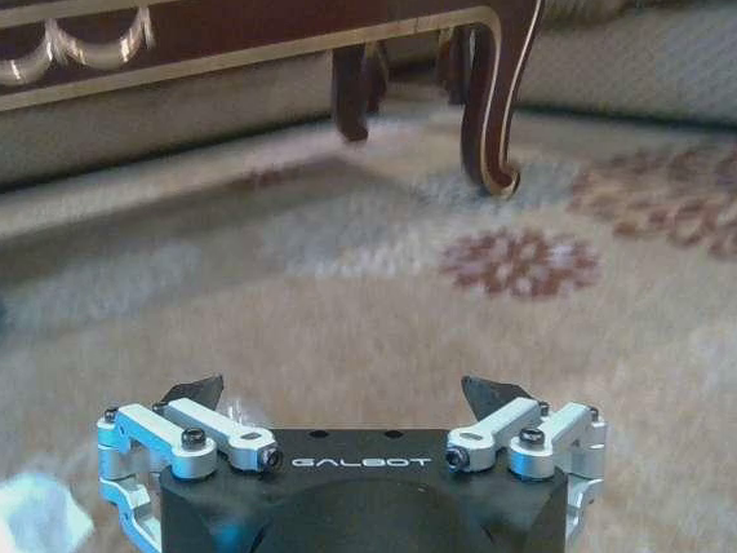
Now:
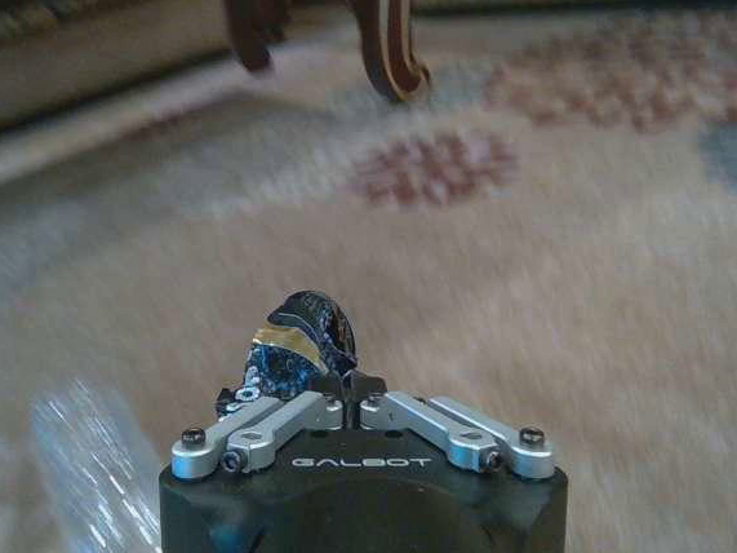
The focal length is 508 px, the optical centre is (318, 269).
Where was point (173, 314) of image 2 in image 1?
[282, 358]
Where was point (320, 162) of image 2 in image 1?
[414, 240]
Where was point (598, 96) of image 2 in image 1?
[680, 217]
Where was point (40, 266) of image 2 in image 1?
[162, 295]
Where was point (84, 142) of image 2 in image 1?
[194, 186]
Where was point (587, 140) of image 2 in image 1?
[667, 258]
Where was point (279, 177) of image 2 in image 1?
[375, 248]
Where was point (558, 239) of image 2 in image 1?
[631, 348]
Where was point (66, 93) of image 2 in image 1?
[180, 138]
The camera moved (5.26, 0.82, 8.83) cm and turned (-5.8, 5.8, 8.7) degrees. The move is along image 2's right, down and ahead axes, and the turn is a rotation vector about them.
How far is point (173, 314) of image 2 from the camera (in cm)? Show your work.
In image 1: (282, 358)
Lens distortion: small
Corrected for the turn = (282, 358) rotated by (5.8, -5.8, -8.7) degrees = (241, 315)
Disparity in x = 241 − 173 = 68 px
Pixels from centre = 241 − 318 = -77 px
Depth = (focal length × move right − pixels from centre × move ahead) / disparity = (508 × 5.26 − (-77) × 8.83) / 68 = (2672.08 − (-679.91)) / 68 = 3351.99 / 68 = 49.3 cm
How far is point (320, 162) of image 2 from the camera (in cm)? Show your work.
In image 1: (414, 240)
Lens distortion: small
Corrected for the turn = (414, 240) rotated by (5.8, -5.8, -8.7) degrees = (353, 178)
Disparity in x = 353 − 320 = 33 px
Pixels from centre = 353 − 318 = 35 px
Depth = (focal length × move right − pixels from centre × move ahead) / disparity = (508 × 5.26 − 35 × 8.83) / 33 = (2672.08 − 309.05) / 33 = 2363.03 / 33 = 71.6 cm
